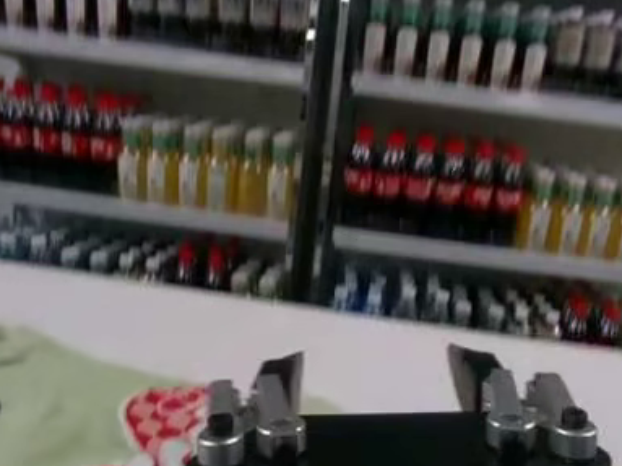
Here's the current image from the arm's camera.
closer one? the spot at (96,247) / the spot at (362,140) Answer: The spot at (362,140)
Range to the spot at (129,371)? Report lengths in feet. Answer: 1.3 feet
What's the camera depth reading for the spot at (142,15)? Report lengths in feet. Answer: 4.3 feet
What's the z-distance of the spot at (34,185) from the camera? Report lengths in feet. Answer: 4.4 feet
Which of the spot at (453,130) and the spot at (478,197) is at the front, depth-wise? Answer: The spot at (478,197)
